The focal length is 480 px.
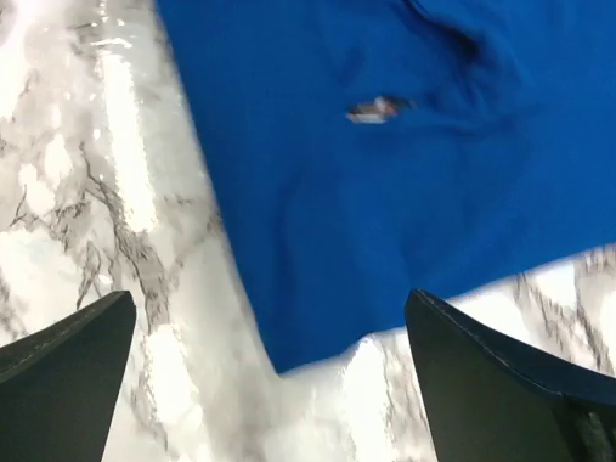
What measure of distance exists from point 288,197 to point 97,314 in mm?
130

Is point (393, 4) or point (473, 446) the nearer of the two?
point (473, 446)

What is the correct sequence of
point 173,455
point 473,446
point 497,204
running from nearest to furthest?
point 473,446, point 173,455, point 497,204

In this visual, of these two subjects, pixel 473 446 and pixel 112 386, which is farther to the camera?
pixel 112 386

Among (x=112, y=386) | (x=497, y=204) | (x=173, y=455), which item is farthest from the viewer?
(x=497, y=204)

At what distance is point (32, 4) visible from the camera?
24.2 cm

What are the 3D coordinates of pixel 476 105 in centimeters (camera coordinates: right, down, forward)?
(8.8, -6.6, 25.4)

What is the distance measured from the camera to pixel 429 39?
0.834 ft

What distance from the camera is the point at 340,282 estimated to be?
237mm

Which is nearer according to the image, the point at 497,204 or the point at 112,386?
the point at 112,386

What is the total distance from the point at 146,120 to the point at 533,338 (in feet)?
0.76

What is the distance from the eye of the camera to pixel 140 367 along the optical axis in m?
0.23

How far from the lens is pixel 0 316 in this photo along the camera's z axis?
22.8 centimetres

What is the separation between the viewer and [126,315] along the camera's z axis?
0.14 metres

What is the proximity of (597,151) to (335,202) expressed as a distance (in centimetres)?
14.4

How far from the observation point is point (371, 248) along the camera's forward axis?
240 mm

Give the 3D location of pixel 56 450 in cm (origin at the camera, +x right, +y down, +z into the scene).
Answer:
(-5.4, 4.7, 9.7)

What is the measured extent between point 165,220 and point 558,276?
0.680 feet

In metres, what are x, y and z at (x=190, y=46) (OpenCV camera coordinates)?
(-0.061, -0.095, 0.244)

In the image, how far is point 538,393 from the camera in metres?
0.07

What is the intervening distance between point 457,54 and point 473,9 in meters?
0.03

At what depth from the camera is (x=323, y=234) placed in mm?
237

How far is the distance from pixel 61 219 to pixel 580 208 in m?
0.27
